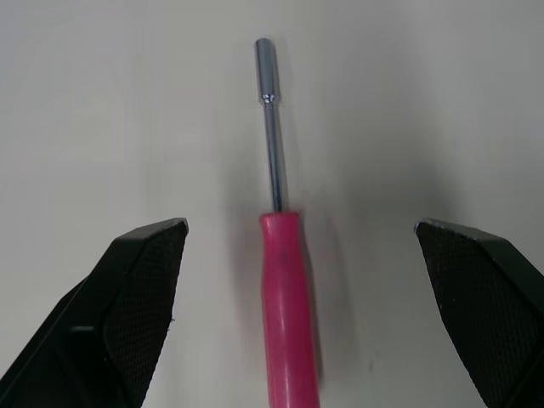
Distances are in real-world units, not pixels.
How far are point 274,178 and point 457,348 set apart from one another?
9.9 centimetres

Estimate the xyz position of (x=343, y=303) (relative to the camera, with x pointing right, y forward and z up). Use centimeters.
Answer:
(3.0, 14.3, -4.3)

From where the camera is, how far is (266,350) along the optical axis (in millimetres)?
133

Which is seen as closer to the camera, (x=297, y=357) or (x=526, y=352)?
(x=526, y=352)

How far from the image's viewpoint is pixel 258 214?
5.98 inches

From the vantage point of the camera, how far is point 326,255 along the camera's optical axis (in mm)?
149

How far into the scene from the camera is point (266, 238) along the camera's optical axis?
142 millimetres

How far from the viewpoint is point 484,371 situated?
6.9cm

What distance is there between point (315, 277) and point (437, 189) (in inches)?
2.76

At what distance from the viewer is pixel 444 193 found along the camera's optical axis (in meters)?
0.154

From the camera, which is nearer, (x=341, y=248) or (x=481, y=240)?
(x=481, y=240)

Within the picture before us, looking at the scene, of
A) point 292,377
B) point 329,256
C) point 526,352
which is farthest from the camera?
point 329,256

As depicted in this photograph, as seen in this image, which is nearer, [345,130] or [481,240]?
[481,240]

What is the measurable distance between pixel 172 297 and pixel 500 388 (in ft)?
0.247

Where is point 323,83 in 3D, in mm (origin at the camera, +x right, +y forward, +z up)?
(25, 167, 60)

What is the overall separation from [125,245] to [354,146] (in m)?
0.119

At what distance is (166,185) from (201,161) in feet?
0.066

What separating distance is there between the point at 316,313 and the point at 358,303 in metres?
0.018

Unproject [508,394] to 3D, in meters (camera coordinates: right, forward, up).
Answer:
(0.045, 0.063, -0.036)

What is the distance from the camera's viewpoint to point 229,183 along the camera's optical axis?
15.5 cm

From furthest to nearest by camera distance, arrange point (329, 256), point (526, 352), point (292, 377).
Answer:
point (329, 256), point (292, 377), point (526, 352)

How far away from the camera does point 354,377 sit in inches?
5.33

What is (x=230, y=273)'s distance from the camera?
14.5 cm
